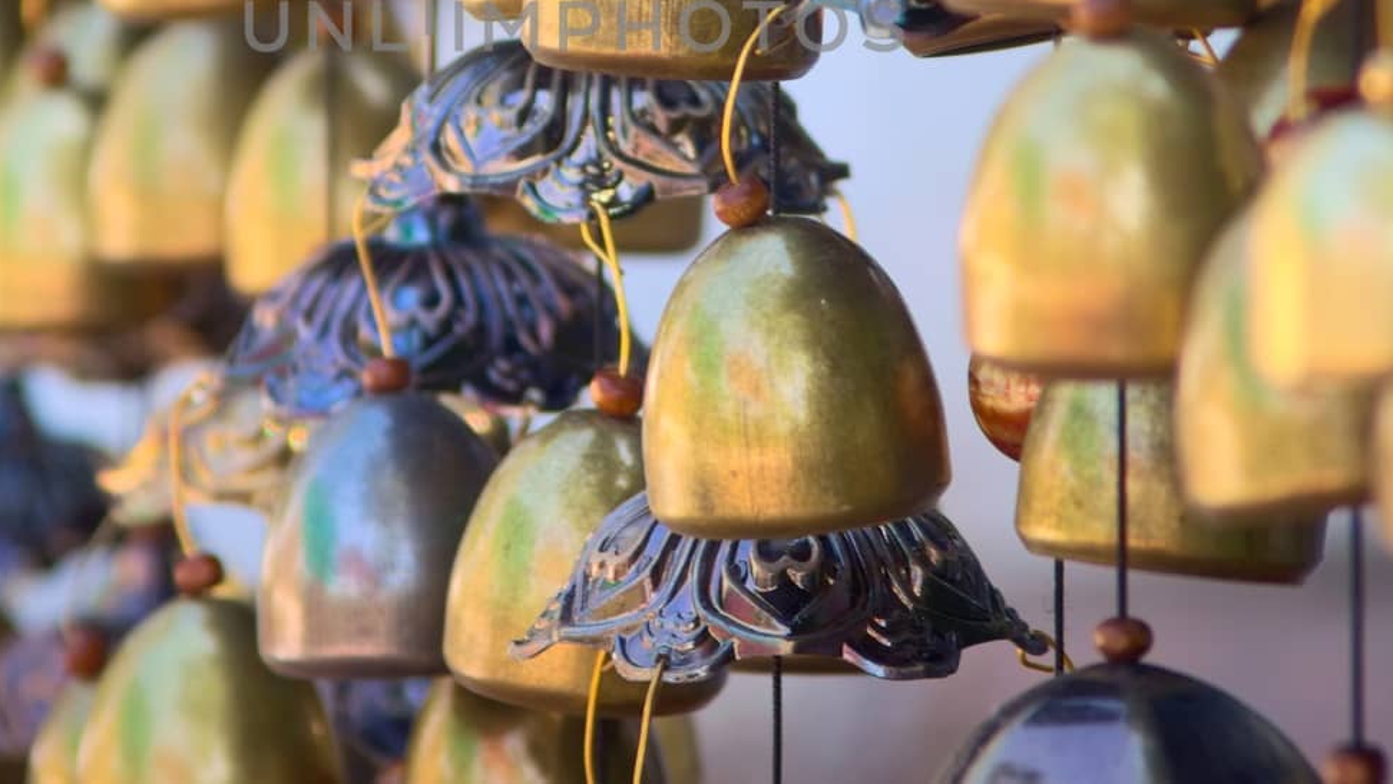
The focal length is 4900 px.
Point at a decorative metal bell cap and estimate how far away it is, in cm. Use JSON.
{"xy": [583, 142], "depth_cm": 69.0}
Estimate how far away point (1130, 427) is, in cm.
64.0
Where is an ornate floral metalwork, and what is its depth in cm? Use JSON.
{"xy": [781, 599], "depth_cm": 65.3}
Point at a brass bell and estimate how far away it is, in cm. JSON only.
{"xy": [1097, 209], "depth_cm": 56.8}
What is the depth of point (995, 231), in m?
0.573
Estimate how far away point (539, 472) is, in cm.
68.5
